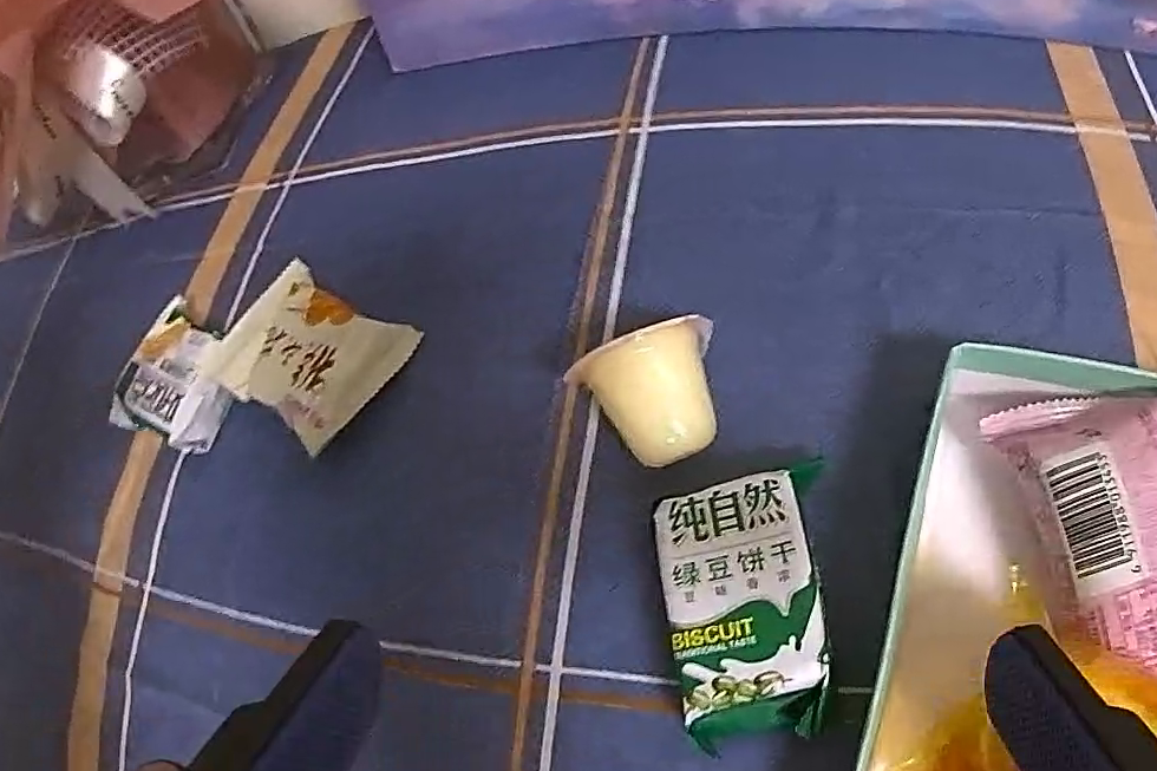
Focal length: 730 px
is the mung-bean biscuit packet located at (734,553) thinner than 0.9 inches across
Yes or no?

no

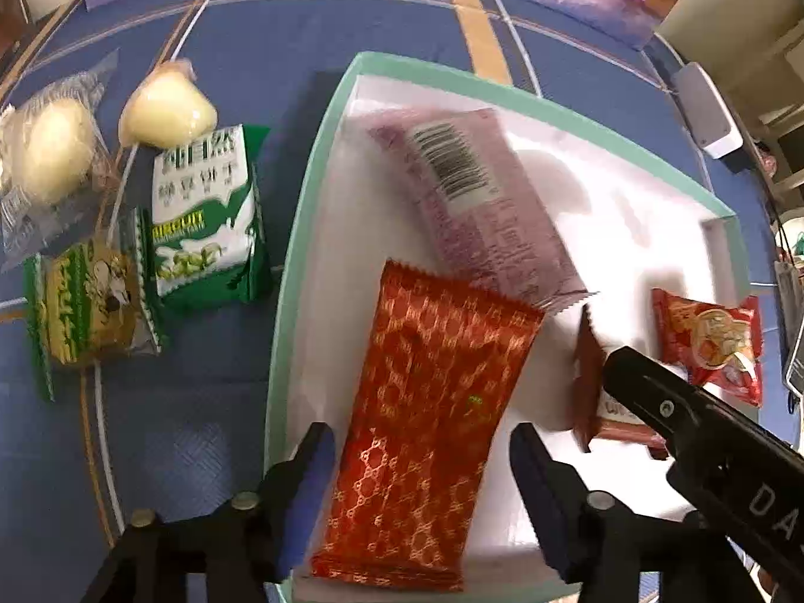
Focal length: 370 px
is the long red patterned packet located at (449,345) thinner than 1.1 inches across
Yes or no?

no

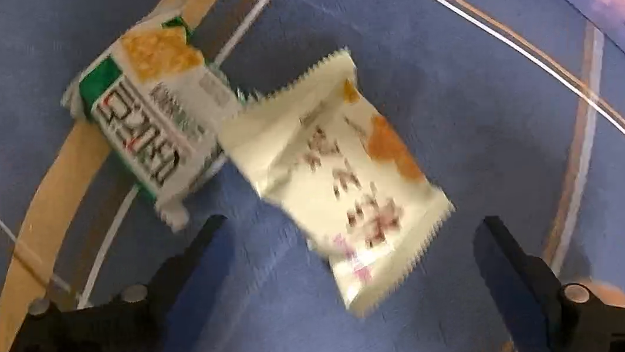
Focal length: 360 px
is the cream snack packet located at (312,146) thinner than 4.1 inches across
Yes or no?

yes

